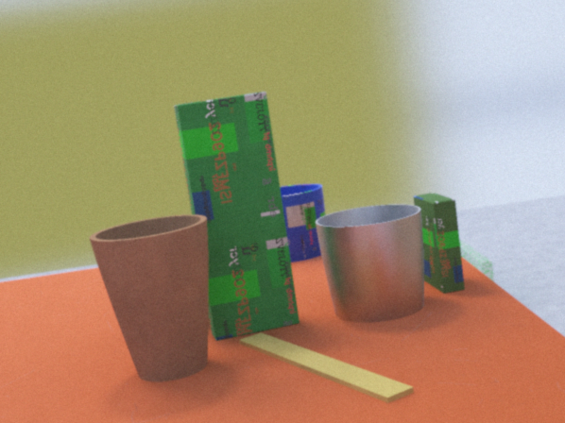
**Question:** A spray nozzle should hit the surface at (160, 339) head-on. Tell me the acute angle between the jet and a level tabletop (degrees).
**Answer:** 10

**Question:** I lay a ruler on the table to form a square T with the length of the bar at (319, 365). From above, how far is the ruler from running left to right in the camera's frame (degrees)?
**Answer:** 32

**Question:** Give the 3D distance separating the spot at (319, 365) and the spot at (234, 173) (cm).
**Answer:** 15.3

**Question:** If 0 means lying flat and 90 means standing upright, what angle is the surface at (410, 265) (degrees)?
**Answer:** 85

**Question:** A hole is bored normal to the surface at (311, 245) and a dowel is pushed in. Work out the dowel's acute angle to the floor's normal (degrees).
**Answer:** 84

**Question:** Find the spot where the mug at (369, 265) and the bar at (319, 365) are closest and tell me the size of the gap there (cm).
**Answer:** 5.7

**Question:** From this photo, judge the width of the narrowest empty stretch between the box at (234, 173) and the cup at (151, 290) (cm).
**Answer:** 1.5

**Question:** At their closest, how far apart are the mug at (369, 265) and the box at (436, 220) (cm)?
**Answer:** 1.4

